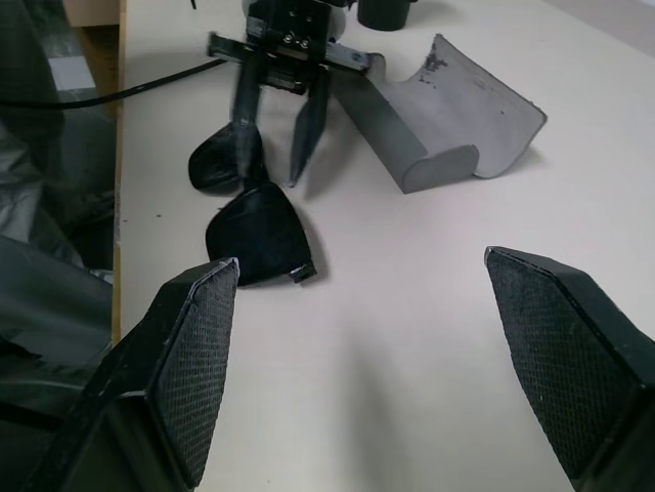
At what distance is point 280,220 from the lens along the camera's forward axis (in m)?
0.214

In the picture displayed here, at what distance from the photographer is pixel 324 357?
18.4 cm

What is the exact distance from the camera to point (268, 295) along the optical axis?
0.676 feet

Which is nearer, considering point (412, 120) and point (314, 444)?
point (314, 444)

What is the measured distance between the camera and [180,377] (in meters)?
0.064

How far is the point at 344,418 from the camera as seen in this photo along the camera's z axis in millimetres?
166

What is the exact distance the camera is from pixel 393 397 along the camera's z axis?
0.570 feet

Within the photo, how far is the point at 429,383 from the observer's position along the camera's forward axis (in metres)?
0.179

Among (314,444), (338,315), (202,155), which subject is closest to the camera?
(314,444)

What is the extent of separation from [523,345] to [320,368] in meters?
0.110

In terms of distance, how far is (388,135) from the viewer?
276 mm

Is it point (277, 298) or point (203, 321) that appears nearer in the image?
point (203, 321)

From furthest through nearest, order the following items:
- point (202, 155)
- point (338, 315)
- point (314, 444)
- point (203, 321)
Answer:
point (202, 155) > point (338, 315) > point (314, 444) > point (203, 321)

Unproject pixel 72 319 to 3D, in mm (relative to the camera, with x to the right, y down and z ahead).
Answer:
(-251, 74, 400)

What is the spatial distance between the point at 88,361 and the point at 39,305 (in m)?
0.092

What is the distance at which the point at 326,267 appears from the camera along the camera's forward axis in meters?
0.221

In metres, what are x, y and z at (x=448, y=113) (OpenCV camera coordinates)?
(0.104, -0.109, 0.328)

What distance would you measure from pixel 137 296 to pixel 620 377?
19.9cm

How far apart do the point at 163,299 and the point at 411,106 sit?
0.316 meters

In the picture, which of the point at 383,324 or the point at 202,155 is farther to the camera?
the point at 202,155

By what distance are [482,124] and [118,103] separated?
11.48 inches

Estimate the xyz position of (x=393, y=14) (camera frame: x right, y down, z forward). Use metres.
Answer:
(0.081, -0.260, 0.449)

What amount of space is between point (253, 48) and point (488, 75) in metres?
0.179
